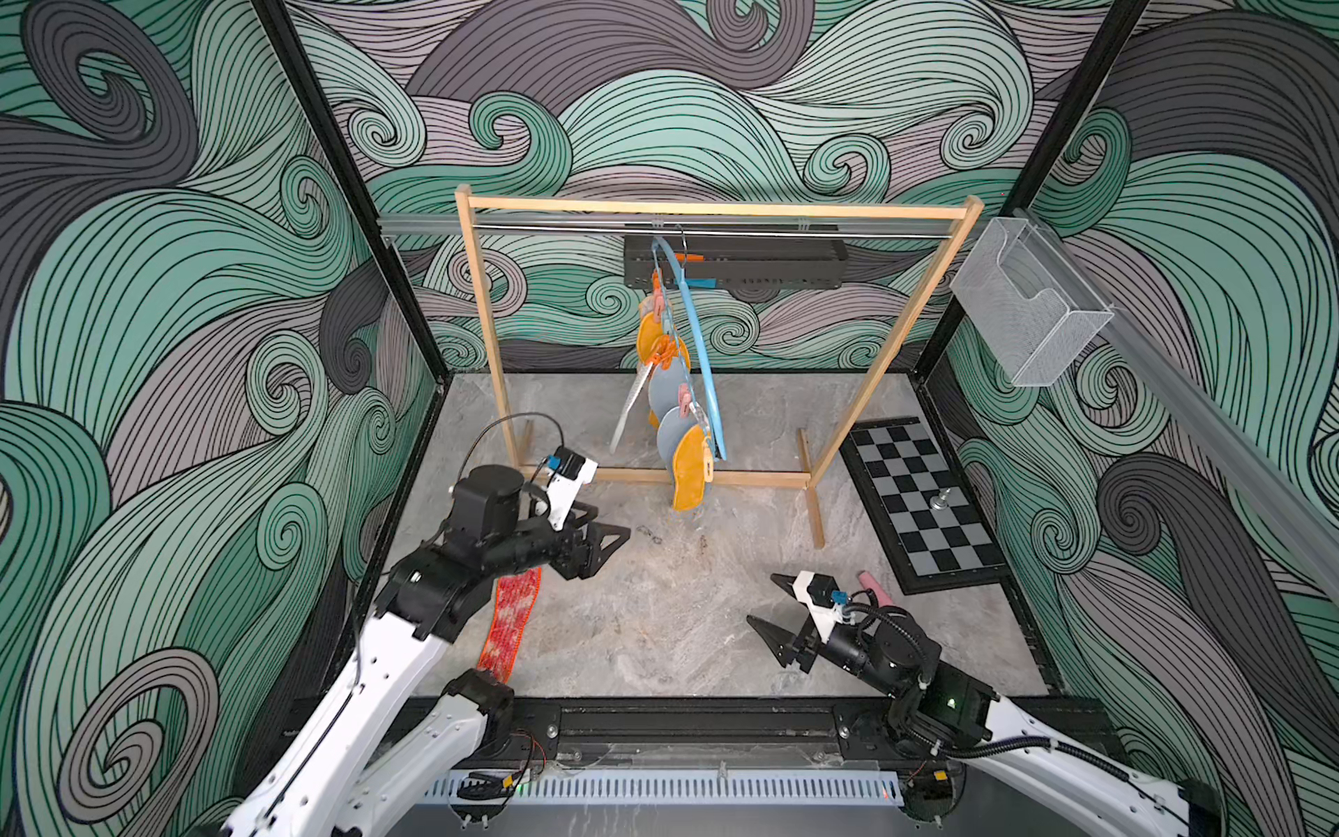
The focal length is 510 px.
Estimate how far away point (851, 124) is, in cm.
85.7
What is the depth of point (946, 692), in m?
0.61
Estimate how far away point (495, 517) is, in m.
0.52
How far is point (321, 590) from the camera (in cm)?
84.0
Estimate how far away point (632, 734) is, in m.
0.76
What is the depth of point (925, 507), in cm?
95.8
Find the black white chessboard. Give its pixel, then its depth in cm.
(927, 529), 92.5 cm
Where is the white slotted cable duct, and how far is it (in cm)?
(532, 787), 71.1 cm
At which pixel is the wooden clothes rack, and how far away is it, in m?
(809, 476), 0.991 m
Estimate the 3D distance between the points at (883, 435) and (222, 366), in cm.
112.1
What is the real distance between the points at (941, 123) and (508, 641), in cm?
112.7
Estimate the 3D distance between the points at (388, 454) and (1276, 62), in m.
1.42
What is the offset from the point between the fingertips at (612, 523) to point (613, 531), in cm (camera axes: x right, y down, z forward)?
0.6, -0.1, -5.5
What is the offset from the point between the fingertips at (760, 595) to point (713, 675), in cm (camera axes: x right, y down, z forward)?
-6.3, 14.9, 6.0
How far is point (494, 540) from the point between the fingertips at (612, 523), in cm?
18.0
